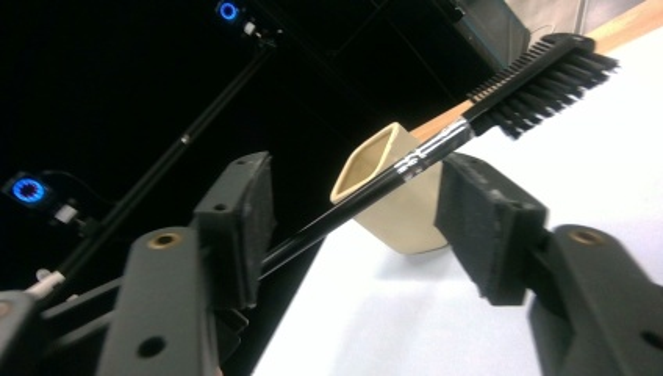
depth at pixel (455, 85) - 144.0 cm.
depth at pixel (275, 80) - 137.3 cm.
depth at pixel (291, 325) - 48.1 cm.
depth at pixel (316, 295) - 47.8 cm.
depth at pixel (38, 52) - 94.2 cm.
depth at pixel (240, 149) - 124.0 cm.
